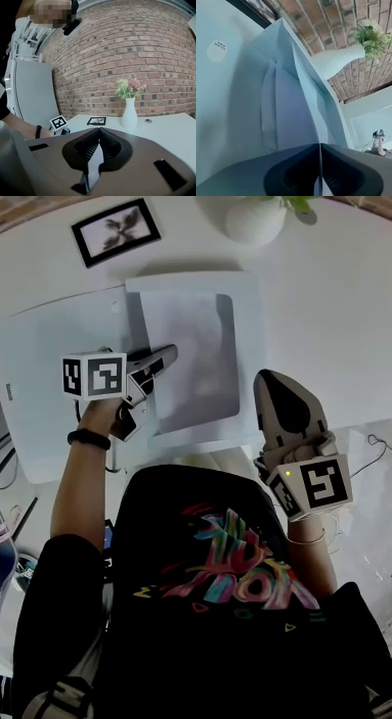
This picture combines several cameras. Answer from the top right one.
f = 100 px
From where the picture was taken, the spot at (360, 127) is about 1.43 m away.
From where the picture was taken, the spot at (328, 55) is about 0.29 m away.
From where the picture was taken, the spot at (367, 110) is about 1.15 m away.
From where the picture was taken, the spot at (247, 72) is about 0.11 m away.
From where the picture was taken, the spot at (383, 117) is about 1.29 m away.
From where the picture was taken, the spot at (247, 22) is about 0.14 m away.
